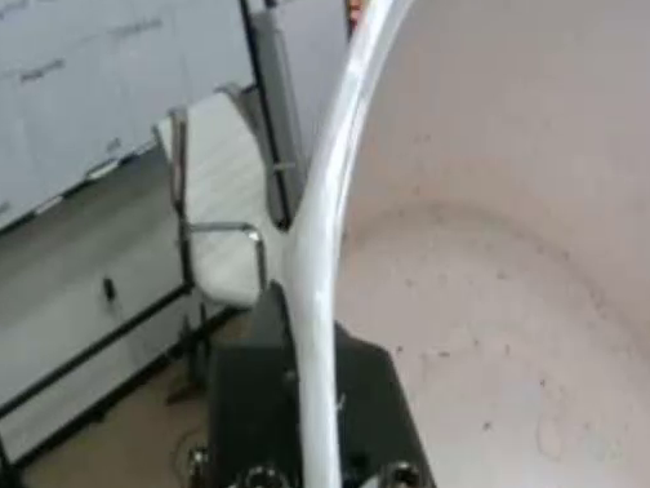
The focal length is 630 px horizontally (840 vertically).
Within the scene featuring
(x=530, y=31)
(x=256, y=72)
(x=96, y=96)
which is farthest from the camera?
(x=256, y=72)

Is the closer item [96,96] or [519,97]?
[519,97]

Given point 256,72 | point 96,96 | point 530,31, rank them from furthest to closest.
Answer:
point 256,72 > point 96,96 > point 530,31

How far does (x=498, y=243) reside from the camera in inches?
9.22

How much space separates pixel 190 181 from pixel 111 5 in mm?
745

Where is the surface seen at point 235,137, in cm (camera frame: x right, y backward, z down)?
(-36.5, -252.5, -31.7)

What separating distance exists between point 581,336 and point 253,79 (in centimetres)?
300.3

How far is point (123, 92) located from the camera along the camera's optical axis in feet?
8.63

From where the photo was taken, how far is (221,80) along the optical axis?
299.4 cm

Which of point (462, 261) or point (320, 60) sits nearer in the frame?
point (462, 261)

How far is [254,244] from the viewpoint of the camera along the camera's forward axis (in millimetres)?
2028

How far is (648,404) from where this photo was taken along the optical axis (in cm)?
23.7

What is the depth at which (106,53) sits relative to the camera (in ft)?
8.45

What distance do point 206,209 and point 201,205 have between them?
0.02 meters

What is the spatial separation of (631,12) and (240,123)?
95.07 inches

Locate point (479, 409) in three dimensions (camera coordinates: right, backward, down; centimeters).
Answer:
(5.1, -21.5, 4.2)

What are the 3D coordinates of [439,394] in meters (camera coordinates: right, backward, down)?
(0.037, -0.212, 0.038)

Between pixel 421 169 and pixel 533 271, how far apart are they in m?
0.05

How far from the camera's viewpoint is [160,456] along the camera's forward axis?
7.977ft

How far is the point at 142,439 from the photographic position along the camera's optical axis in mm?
2565

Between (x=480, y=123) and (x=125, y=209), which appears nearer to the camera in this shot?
(x=480, y=123)

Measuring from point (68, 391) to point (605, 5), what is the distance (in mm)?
2789

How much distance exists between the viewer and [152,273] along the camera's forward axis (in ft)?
9.80
